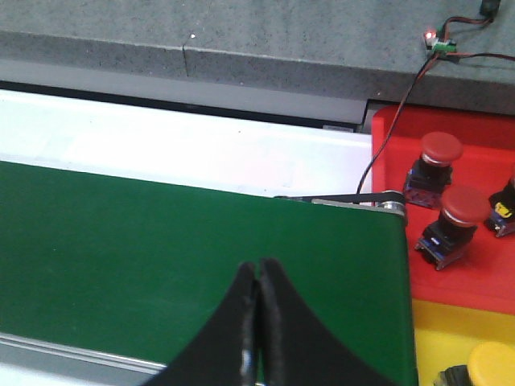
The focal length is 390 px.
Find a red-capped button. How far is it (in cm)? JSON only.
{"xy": [465, 207], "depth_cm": 31.8}
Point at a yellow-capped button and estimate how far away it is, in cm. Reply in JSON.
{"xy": [491, 366], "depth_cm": 23.8}
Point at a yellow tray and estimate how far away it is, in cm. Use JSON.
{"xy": [447, 330], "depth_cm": 32.4}
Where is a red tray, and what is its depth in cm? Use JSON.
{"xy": [479, 281], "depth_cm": 35.7}
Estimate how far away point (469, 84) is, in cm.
41.7
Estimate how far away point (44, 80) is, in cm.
55.3
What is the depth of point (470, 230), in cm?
33.1
